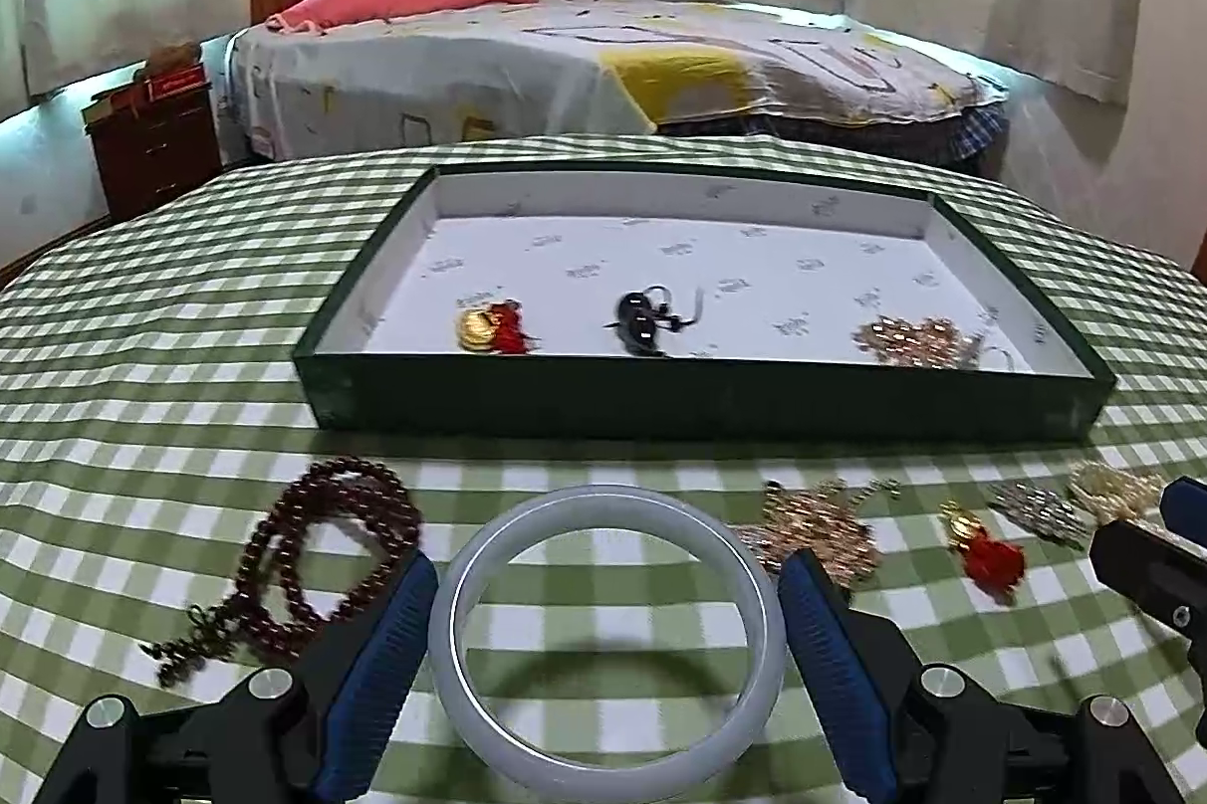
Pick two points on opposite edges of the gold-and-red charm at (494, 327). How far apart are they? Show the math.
Real size ≈ 2.8 cm
Edges: (456, 327), (521, 327)
Size in the image = 521 - 456 = 65 px
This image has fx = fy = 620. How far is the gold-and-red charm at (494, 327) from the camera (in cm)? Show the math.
Distance = focal length · real size / size in the image = 620 · 2.8 / 65 = 26.7 cm
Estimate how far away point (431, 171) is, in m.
0.34
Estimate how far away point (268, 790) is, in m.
0.05
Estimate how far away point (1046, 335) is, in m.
0.25
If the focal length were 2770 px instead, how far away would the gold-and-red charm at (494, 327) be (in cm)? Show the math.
Distance = focal length · real size / size in the image = 2770 · 2.8 / 65 = 119.3 cm
